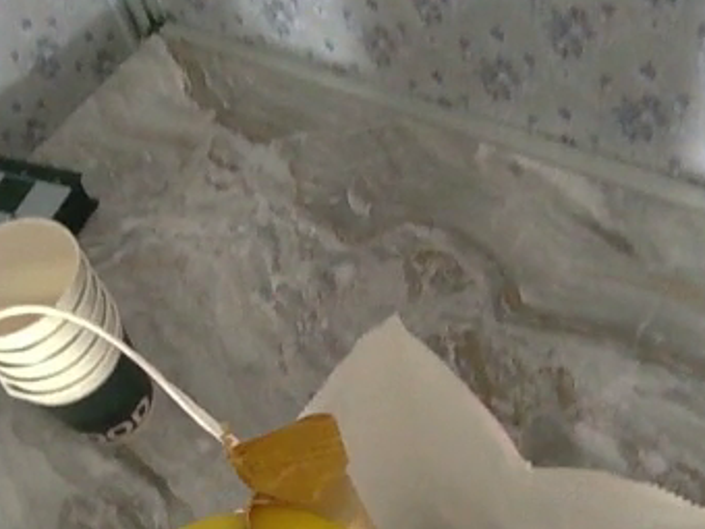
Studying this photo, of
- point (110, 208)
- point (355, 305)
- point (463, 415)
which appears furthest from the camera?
point (110, 208)

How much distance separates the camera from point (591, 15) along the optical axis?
593 millimetres

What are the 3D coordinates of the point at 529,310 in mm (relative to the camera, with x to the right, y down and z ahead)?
(124, 32, 601)

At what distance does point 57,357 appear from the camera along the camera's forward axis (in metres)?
0.47

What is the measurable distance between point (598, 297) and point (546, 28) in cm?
20.3

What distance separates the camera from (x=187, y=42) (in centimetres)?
84.6

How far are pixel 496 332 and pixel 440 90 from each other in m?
0.25

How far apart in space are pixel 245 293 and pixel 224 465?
0.14m

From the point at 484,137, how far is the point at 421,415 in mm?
477

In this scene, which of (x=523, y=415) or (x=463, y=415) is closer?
(x=463, y=415)

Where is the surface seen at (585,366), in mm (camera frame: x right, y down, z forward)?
(154, 68, 570)

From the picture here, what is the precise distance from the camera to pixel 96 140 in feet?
2.56

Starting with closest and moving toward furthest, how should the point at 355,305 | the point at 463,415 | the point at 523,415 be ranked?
the point at 463,415, the point at 523,415, the point at 355,305

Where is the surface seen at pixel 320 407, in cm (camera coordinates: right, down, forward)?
(-1.0, 4.4, 25.1)

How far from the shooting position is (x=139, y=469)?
1.871 feet

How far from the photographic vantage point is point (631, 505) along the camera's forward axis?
0.23m

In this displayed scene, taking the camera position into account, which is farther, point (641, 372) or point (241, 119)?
point (241, 119)

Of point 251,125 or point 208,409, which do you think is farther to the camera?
point 251,125

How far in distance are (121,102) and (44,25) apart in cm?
11.9

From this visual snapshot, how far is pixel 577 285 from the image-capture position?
60.6cm

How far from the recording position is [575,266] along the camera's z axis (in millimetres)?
616

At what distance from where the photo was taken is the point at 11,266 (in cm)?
46.1

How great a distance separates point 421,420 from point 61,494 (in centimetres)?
40.4
